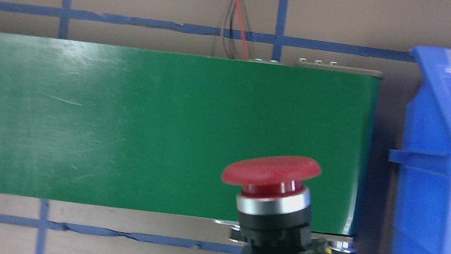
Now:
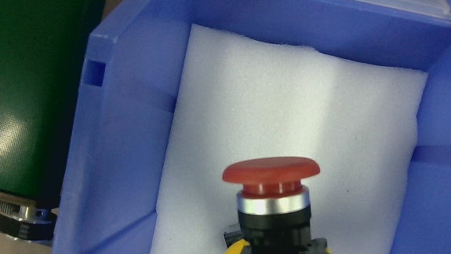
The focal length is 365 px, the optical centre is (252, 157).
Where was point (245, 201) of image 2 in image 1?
moved
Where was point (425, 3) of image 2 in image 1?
out of view
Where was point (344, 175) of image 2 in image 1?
out of view
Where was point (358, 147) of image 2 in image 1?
out of view
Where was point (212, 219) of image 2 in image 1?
out of view
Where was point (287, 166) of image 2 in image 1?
moved
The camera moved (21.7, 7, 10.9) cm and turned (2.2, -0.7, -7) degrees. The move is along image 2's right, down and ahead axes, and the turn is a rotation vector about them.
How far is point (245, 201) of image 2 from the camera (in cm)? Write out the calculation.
Same point in image 1: it moved, so can't triangulate
Estimated depth ≈ 14.8 cm
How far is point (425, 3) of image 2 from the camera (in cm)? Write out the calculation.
Same point in image 1: out of view, so can't triangulate
Estimated depth ≈ 20.7 cm
